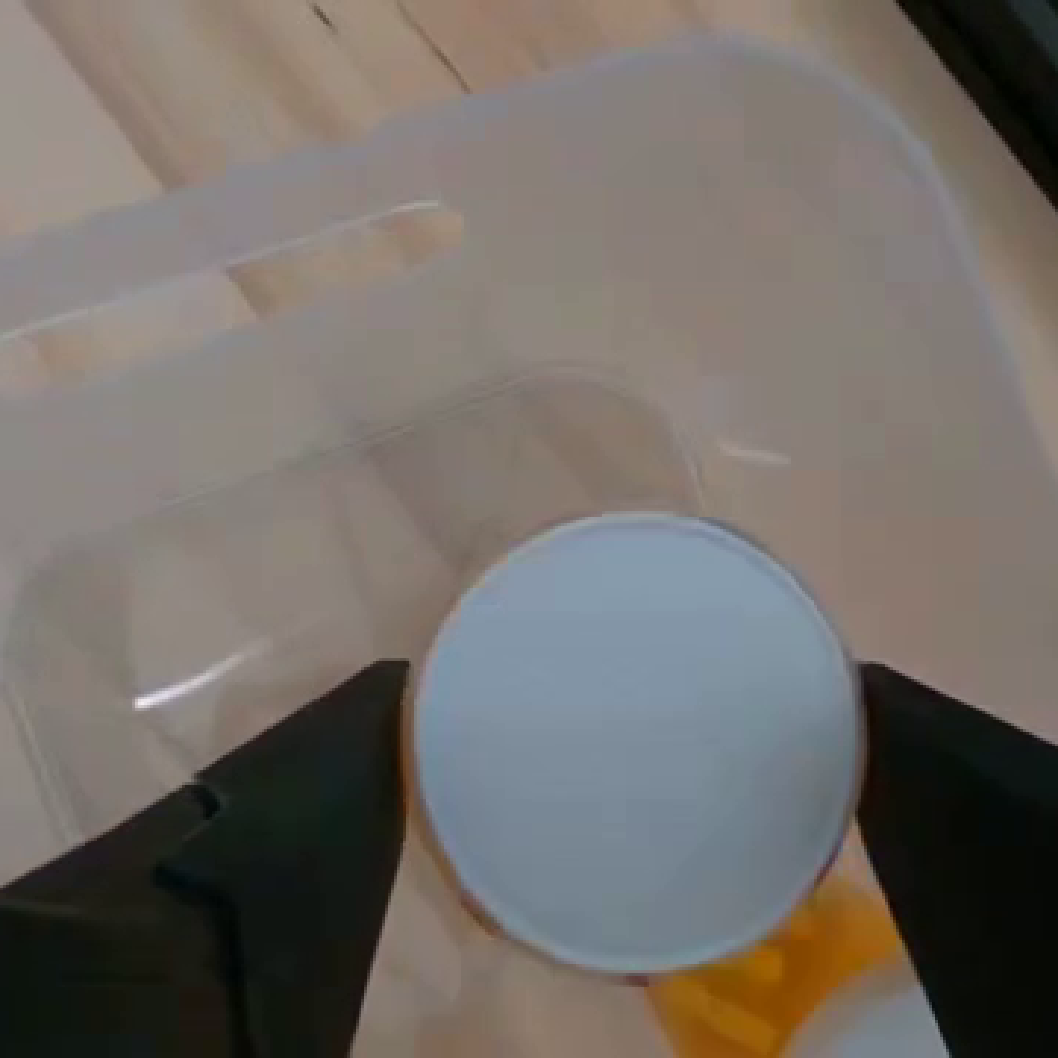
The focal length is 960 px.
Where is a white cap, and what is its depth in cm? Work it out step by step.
Pixel: (636, 715)
Endpoints: (600, 519), (675, 969)
Size in the image = √((675 - 600)² + (969 - 519)²) = 456 px
Physical size ≈ 4.3 cm
Distance from the camera = focal length · physical size / size in the image = 960 · 4.3 / 456 = 9.1 cm
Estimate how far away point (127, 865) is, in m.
0.06
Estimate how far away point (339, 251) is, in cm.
16.9
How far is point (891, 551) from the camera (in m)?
0.17
